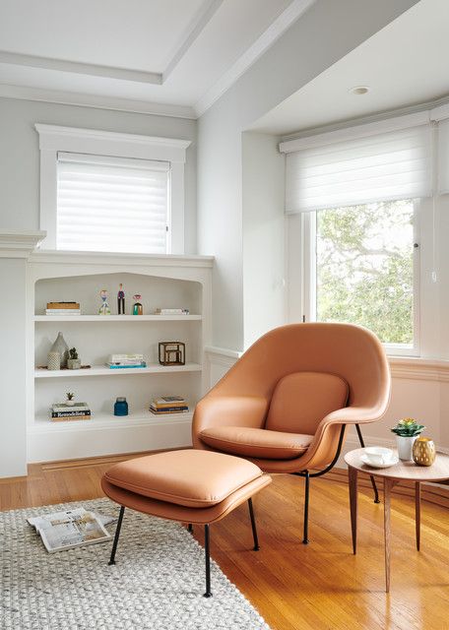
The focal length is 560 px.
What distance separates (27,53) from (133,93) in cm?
79

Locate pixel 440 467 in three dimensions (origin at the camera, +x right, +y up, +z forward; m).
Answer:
(0.83, -0.58, 2.15)

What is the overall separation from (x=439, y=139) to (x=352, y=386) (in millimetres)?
1522

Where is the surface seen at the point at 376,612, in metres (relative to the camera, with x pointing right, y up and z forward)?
(0.52, -1.03, 1.94)

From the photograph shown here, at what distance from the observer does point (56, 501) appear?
10.0ft

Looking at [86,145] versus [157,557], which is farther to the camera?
[86,145]

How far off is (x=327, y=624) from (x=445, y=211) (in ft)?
7.55

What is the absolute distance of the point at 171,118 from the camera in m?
4.47

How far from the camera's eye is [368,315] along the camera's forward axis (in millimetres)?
3635

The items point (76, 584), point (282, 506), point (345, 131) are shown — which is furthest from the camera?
point (345, 131)

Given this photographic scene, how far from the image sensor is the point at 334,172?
367 cm

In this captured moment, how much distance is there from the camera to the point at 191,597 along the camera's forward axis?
2.02 meters

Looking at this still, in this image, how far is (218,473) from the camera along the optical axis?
212 centimetres

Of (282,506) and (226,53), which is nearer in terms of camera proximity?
(282,506)

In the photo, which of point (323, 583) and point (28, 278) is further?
point (28, 278)

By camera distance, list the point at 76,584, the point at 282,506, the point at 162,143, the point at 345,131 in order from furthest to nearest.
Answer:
the point at 162,143 → the point at 345,131 → the point at 282,506 → the point at 76,584

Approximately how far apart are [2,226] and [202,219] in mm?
1481

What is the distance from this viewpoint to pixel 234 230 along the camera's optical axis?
12.8ft

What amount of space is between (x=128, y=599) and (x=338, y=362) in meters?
1.55

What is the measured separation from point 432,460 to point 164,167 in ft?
10.3

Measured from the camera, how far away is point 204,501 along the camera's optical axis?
6.50 feet

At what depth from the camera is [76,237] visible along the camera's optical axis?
419 cm

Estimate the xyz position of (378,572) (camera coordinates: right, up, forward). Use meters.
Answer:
(0.61, -1.02, 2.23)
